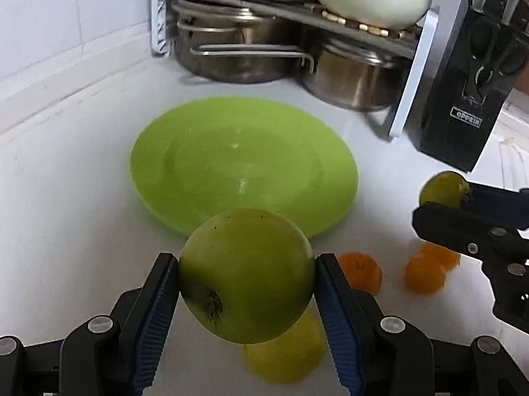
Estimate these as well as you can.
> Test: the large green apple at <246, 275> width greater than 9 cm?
No
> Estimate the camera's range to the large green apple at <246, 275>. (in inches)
3.8 in
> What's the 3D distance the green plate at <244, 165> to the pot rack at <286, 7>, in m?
0.209 m
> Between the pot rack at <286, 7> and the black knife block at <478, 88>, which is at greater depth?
The pot rack
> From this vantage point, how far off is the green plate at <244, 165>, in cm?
33.8 cm
